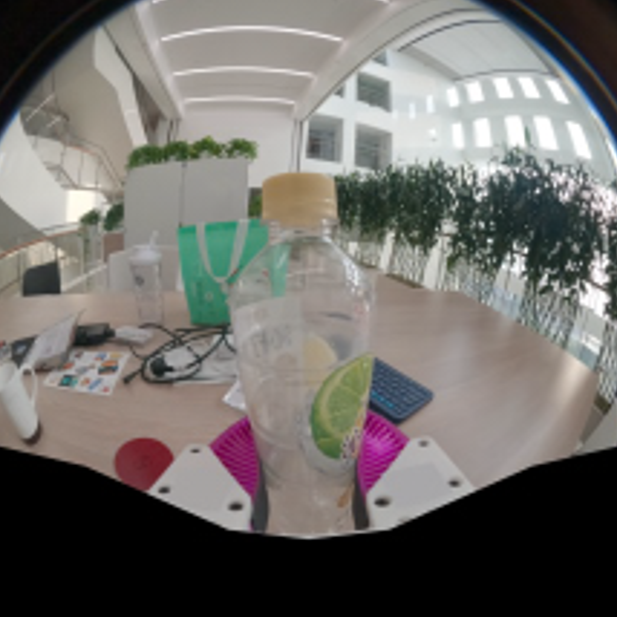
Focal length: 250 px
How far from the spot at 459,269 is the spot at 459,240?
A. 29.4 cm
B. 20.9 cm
A. 29.4 cm
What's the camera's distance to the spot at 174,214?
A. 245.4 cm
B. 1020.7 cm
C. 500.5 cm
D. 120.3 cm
A. 245.4 cm
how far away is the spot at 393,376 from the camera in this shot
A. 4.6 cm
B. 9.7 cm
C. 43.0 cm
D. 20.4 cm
C. 43.0 cm
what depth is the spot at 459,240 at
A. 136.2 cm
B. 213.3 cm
B. 213.3 cm
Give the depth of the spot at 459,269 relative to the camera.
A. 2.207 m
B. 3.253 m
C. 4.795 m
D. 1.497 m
A. 2.207 m
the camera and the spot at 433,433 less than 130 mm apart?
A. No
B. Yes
A. No
